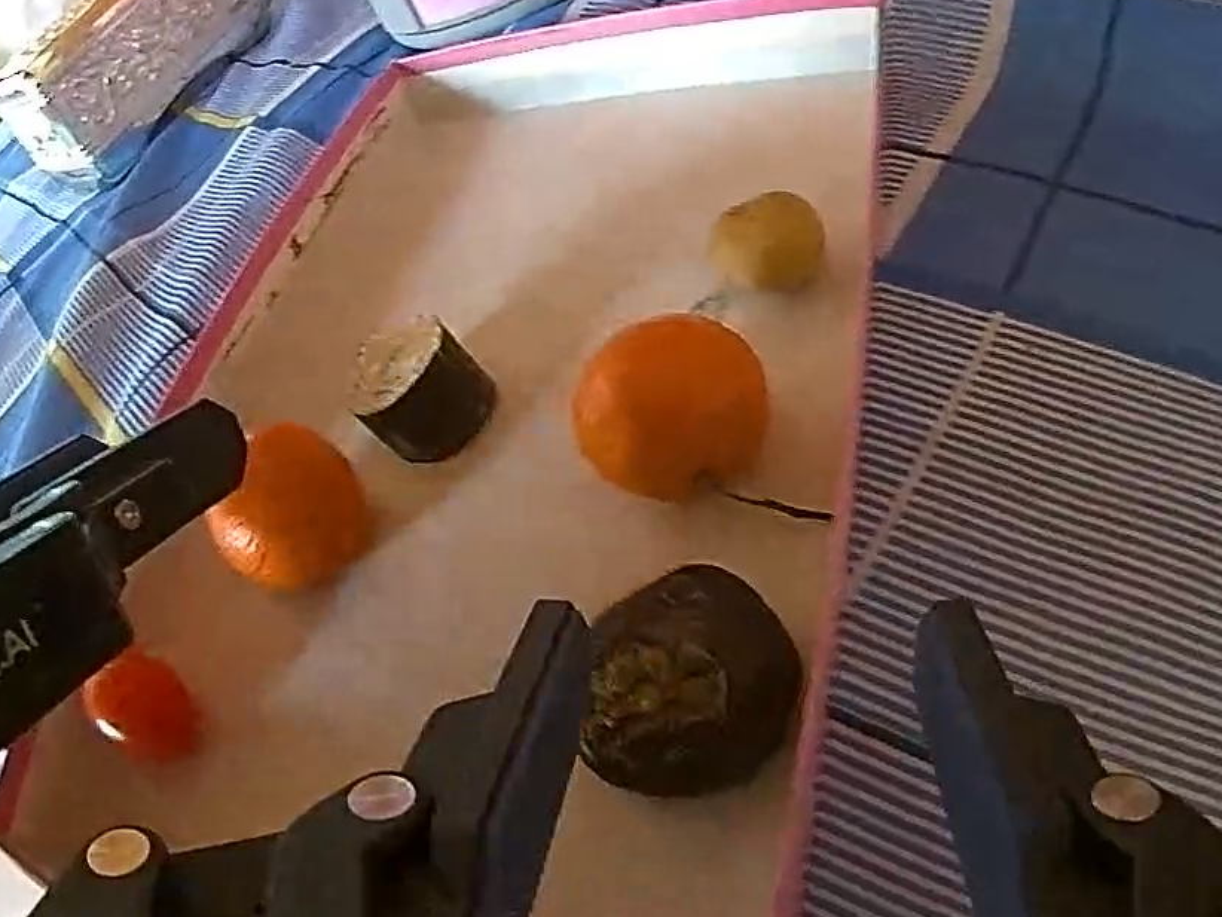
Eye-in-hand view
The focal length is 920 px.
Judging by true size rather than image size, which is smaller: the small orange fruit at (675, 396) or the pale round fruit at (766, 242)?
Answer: pale round fruit
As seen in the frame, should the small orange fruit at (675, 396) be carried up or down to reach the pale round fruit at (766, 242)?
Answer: up
